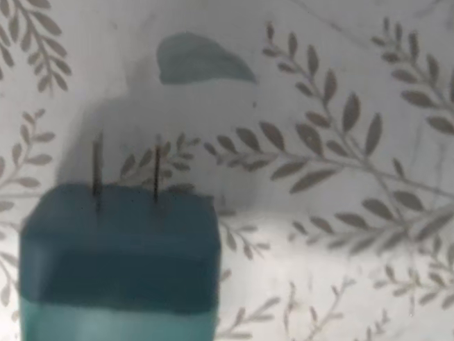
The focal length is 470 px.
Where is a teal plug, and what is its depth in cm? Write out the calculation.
Pixel: (119, 299)
Opposite edges: (18, 285), (219, 300)
Size in the image = sqrt((219 - 18)^2 + (300 - 285)^2) = 202 px
Physical size: about 3.9 cm
Depth = focal length * physical size / size in the image = 470 * 3.9 / 202 = 9.1 cm
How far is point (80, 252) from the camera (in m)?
0.09
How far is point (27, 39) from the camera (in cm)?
10.8
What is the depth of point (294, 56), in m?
0.11
